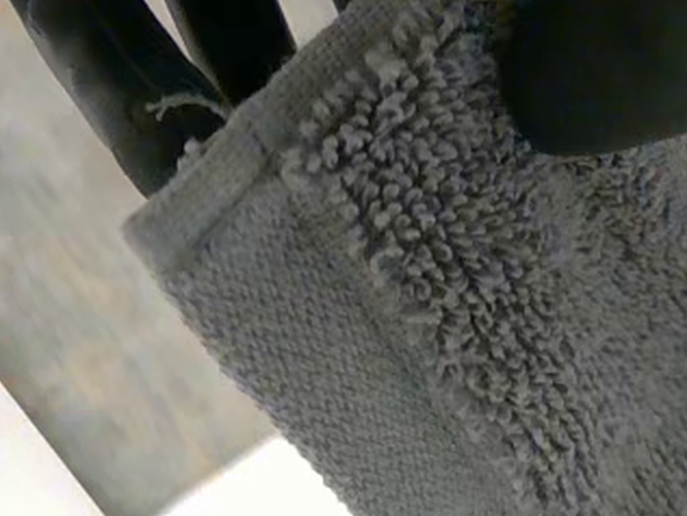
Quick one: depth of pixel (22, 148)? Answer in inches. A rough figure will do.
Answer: 27
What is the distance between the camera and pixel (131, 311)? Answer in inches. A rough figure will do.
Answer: 28
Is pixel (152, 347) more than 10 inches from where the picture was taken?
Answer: Yes.
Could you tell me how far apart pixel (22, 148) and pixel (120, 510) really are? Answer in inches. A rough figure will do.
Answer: 12
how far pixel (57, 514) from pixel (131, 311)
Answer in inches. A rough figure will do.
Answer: 6
